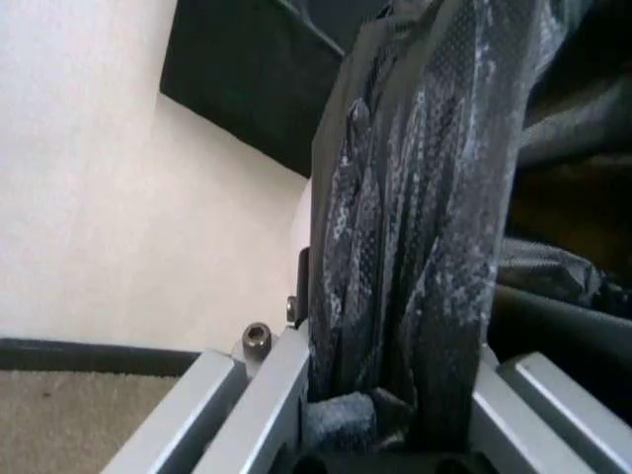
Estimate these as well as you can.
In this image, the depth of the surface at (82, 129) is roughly 0.343 meters.
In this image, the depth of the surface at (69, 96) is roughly 0.323 meters.
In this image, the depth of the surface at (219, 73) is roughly 0.333 meters.
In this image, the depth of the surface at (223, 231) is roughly 0.475 meters.
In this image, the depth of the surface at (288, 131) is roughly 0.381 meters.
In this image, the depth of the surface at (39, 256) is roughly 0.404 meters.
